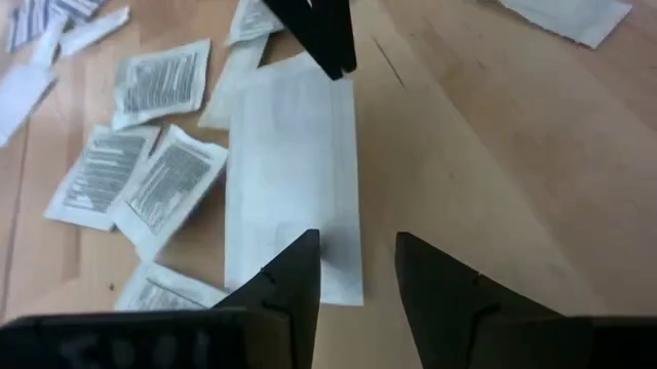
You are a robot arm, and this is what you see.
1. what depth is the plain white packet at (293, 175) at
124mm
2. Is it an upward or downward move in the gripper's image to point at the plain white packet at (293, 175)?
up
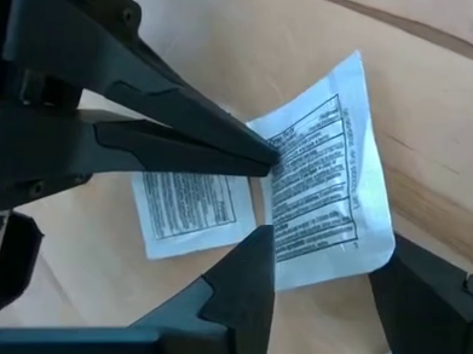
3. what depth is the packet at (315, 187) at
115mm
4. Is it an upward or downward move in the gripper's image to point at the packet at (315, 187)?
up
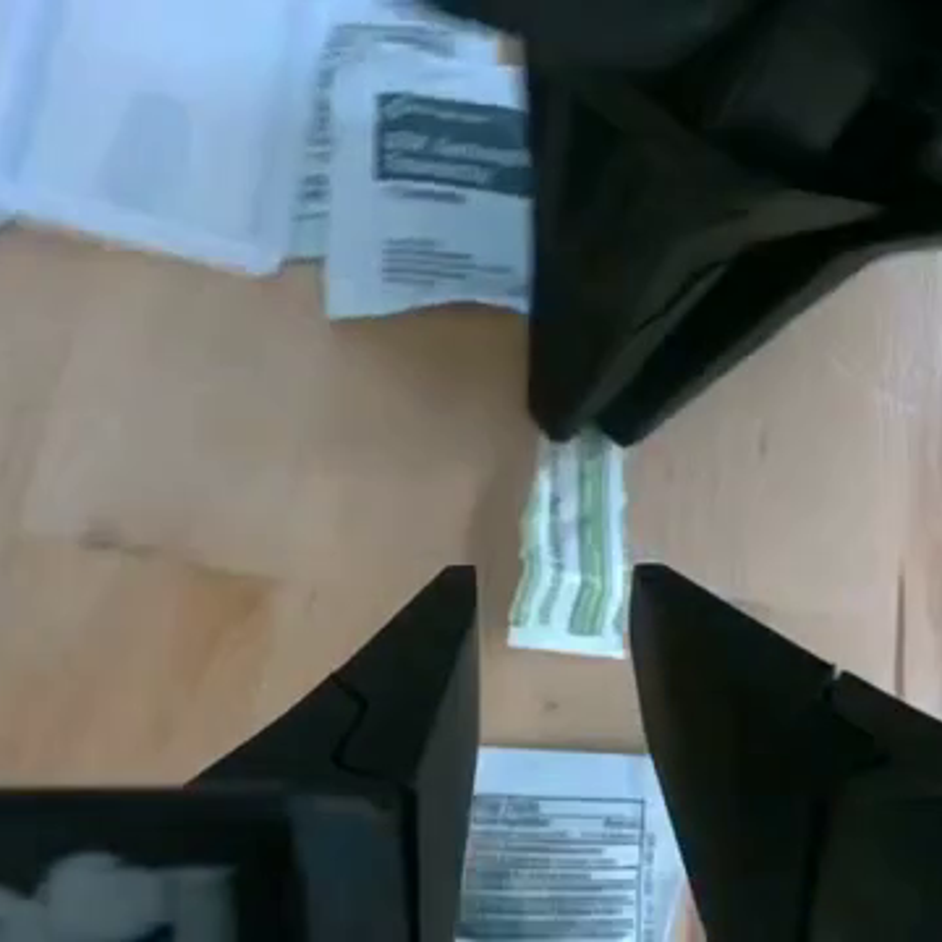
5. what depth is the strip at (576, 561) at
165mm
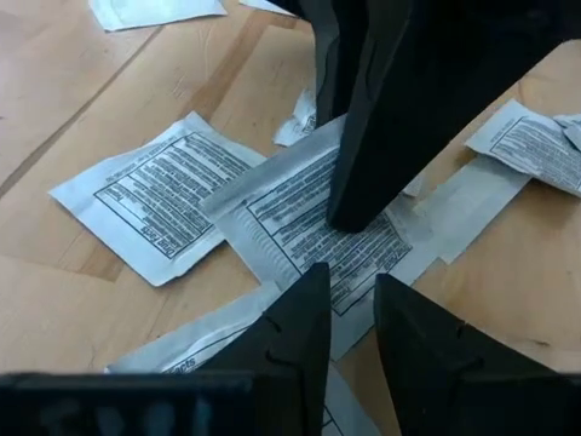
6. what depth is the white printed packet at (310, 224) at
119mm
